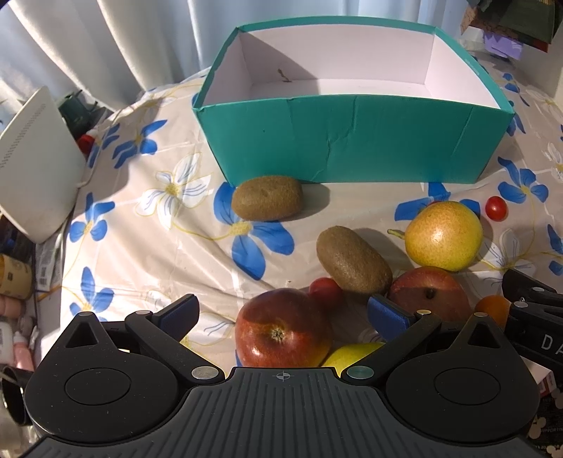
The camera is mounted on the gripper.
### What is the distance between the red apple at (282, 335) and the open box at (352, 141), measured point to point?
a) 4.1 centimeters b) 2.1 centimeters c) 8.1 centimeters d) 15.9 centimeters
d

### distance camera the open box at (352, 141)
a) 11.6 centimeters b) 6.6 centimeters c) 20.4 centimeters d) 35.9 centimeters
c

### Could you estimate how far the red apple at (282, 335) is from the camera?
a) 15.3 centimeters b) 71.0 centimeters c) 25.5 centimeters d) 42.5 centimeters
a

